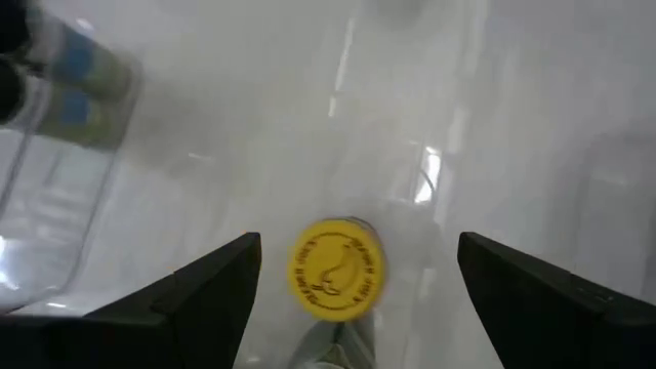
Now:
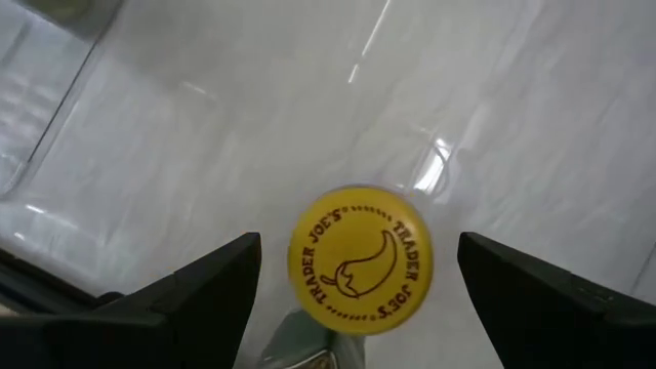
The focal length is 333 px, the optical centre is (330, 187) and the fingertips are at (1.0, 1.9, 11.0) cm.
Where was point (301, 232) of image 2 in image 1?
[291, 259]
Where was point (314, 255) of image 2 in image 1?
[303, 273]
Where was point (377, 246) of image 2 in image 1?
[343, 256]
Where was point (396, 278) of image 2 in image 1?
[359, 274]
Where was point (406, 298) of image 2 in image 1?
[369, 287]
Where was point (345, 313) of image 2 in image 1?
[332, 306]
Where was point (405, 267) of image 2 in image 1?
[363, 265]
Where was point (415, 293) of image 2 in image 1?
[375, 282]
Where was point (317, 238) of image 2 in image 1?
[303, 260]
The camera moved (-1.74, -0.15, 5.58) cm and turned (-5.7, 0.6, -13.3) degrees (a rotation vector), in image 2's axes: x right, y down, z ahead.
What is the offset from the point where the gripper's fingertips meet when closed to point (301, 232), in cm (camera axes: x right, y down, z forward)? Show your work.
Same point in image 1: (291, 259)
Lens distortion: small, but there's too little parallax to triangulate reliably
Estimated depth ≈ 11.6 cm
Right of the camera = (x - centre x) · depth / focal length = (301 - 330) · 11.6 / 333 = -1.0 cm
Down from the camera = (y - centre y) · depth / focal length = (232 - 187) · 11.6 / 333 = 1.6 cm
From the fingertips = (right, down, depth) - fingertips = (-1.0, 1.6, 11.6) - (1.0, 1.9, 11.0) = (-2.0, -0.3, 0.6) cm
If I closed now, would that point be between the fingertips? maybe
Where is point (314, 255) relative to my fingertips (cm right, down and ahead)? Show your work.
Same point in image 1: (303, 273)
Lens distortion: small
With the camera's turn undone = (303, 273) rotated by (5.7, -0.6, 13.3) degrees = (285, 230)
Shift in x = 285 - 314 = -29 px
Pixels from centre = 285 - 330 = -45 px
Depth = (focal length · move right - pixels from centre · move ahead) / shift = (333 · (-1.74) - (-45) · 5.58) / (-29) = (-579.42 - (-251.1)) / (-29) = -328.32 / (-29) = 11.3 cm
Right of the camera = (x - centre x) · depth / focal length = (314 - 330) · 11.3 / 333 = -0.5 cm
Down from the camera = (y - centre y) · depth / focal length = (255 - 187) · 11.3 / 333 = 2.3 cm
From the fingertips = (right, down, depth) - fingertips = (-0.5, 2.3, 11.3) - (1.0, 1.9, 11.0) = (-1.5, 0.4, 0.3) cm
If I closed now, would that point be between the fingertips? yes
